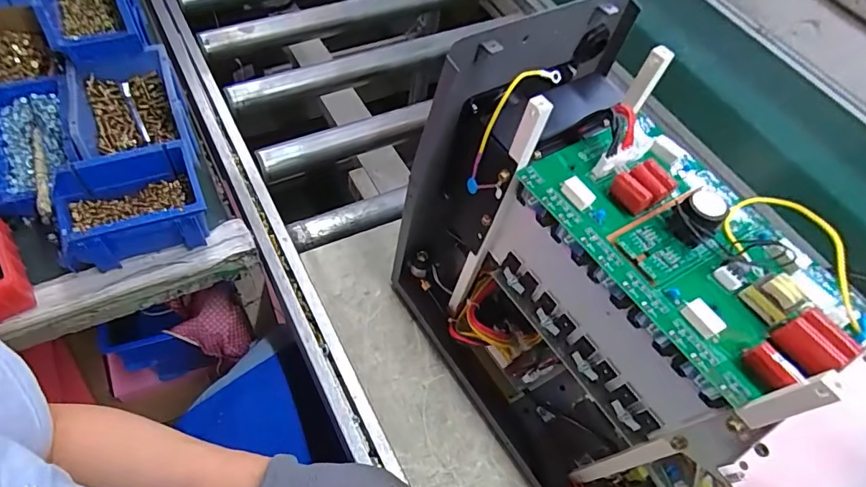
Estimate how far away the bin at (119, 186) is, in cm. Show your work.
Edges: (56, 225), (202, 191)
Real span ≈ 17.0 cm
Apparent span = √((202 − 56)² + (225 − 191)²) = 150 px
Focal length ≈ 470 px
Distance from the camera = focal length × real span / apparent span = 470 × 17.0 / 150 = 53.3 cm
